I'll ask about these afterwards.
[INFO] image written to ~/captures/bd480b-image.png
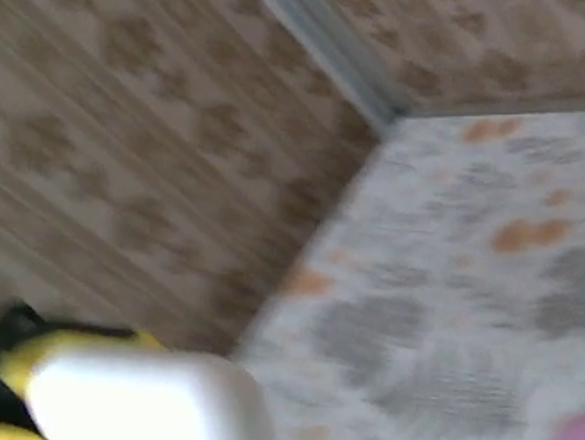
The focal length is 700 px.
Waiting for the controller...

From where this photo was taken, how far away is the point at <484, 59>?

Its depth is about 759 mm.

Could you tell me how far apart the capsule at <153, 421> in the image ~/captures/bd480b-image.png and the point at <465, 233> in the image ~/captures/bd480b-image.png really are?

About 530 mm.

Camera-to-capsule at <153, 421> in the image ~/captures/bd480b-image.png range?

It's about 168 mm away.

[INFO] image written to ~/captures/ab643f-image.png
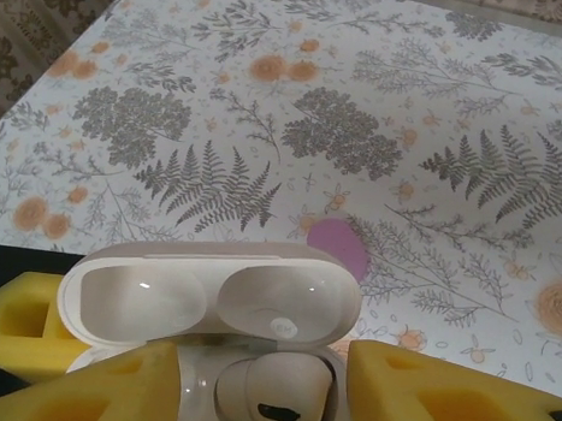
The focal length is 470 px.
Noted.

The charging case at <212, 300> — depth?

Roughly 93 mm from the viewpoint.

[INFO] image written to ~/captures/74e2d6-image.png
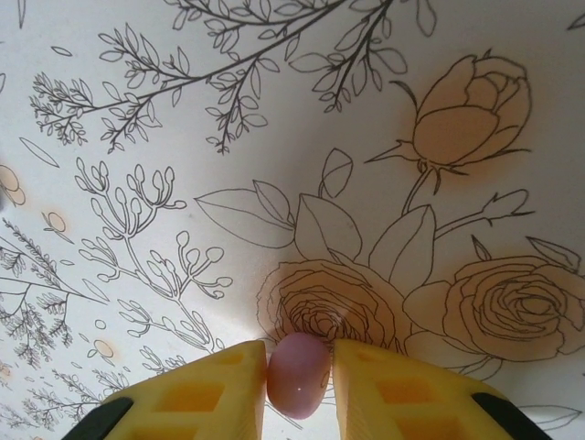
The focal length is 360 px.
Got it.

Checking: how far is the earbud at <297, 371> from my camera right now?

Estimated at 83 mm.

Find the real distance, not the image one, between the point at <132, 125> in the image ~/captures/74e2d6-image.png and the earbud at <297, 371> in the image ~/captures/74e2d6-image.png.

Best guess: 70 mm.

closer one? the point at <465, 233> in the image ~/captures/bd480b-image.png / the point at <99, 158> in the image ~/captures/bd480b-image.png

It looks like the point at <465, 233> in the image ~/captures/bd480b-image.png is nearer.

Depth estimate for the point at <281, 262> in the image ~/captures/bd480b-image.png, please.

Looks like 901 mm.

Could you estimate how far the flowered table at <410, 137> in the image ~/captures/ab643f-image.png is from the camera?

Somewhere near 457 mm.

